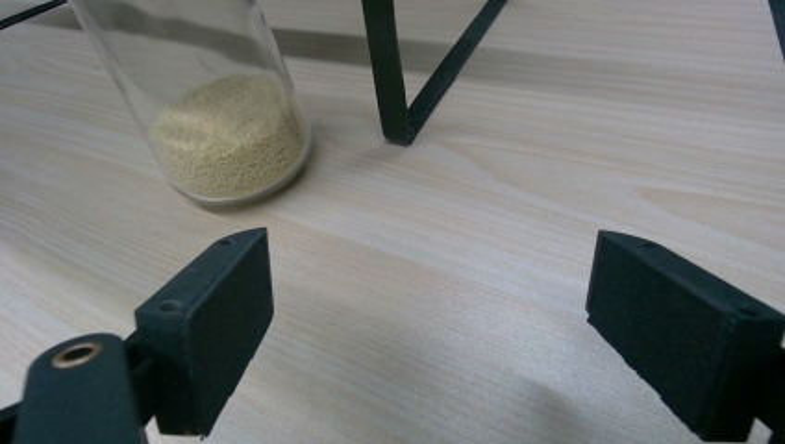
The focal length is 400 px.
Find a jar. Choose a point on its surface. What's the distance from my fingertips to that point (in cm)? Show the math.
Where the fingertips would meet: at (423, 252), depth ≈ 11.2 cm
Jar: at (189, 54), depth ≈ 9.8 cm
Ahead = object depth - fingertip depth = 9.8 - 11.2 = -1.4 cm
Right of the fingertips ≈ -5.8 cm
Down from the fingertips ≈ -5.0 cm
Distance = √(ahead² + right² + down²) = √((-1.4)² + (-5.8)² + (-5.0)²) = 7.8 cm
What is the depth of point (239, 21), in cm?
10.2
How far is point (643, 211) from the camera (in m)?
0.113
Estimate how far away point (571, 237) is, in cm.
10.9
